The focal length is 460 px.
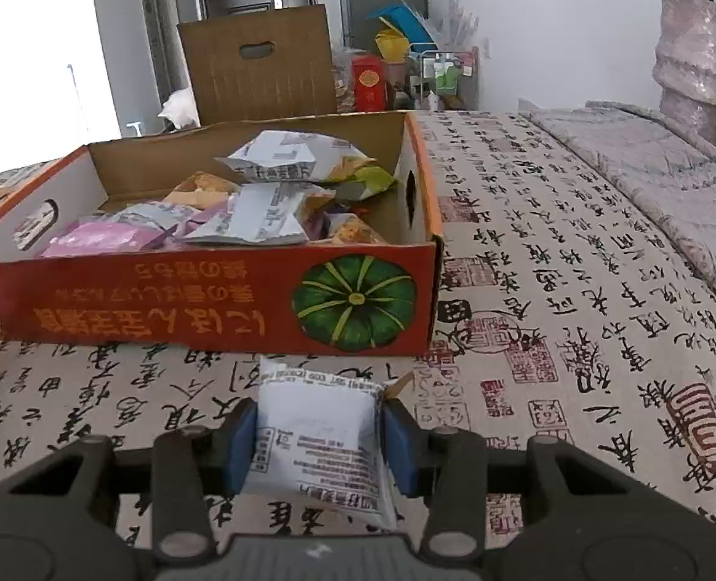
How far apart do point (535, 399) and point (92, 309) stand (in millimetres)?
243

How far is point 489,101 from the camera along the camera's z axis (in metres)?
1.752

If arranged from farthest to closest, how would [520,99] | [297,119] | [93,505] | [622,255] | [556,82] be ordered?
[520,99] → [556,82] → [297,119] → [622,255] → [93,505]

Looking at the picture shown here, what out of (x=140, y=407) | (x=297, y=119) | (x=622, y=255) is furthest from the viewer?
(x=297, y=119)

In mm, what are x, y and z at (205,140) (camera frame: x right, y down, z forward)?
(-141, -142, 396)

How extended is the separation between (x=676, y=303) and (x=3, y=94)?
3.395 meters

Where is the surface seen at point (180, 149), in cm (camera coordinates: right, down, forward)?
(-16.9, -13.7, 40.2)

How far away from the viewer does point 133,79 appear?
264.7 cm

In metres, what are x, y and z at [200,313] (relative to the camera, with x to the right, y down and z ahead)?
(-0.081, 0.012, 0.225)

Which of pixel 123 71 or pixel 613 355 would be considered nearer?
pixel 613 355

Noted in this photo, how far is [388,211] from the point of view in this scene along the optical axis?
0.372m

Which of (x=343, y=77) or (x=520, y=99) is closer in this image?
(x=520, y=99)

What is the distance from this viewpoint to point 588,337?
0.244 metres

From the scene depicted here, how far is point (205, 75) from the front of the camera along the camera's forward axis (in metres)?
1.033

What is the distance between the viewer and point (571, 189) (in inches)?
16.25

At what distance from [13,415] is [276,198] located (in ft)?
0.653

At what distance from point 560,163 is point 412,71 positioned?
1.762 metres

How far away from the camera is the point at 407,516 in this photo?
15.9 centimetres

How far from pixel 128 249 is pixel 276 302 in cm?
11.4

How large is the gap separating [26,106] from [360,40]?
2.247 metres

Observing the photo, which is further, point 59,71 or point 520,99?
point 59,71

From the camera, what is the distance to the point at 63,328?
241 millimetres

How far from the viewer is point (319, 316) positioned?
22.3 centimetres
